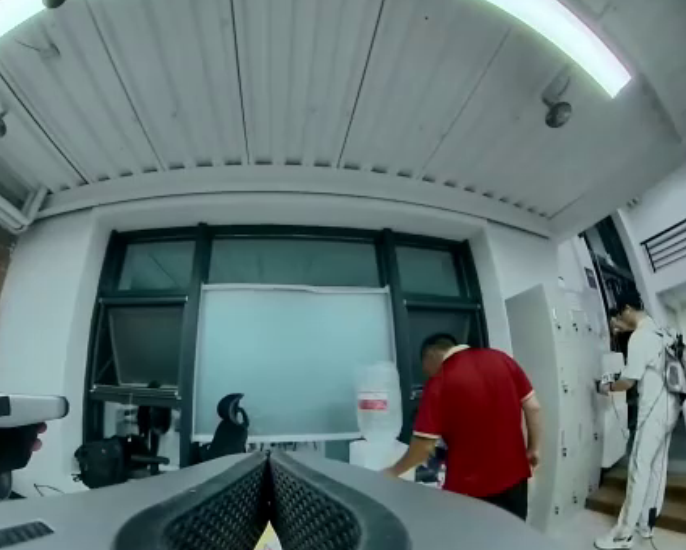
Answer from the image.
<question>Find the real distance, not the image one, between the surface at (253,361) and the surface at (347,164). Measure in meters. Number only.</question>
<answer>1.77</answer>
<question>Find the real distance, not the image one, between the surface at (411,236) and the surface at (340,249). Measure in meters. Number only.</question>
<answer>0.74</answer>
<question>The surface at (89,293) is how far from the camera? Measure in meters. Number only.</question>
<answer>1.35</answer>
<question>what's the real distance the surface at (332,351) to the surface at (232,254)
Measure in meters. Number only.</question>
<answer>1.24</answer>
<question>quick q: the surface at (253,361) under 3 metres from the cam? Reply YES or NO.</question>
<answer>YES.</answer>
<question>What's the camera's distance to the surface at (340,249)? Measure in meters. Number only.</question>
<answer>2.40</answer>
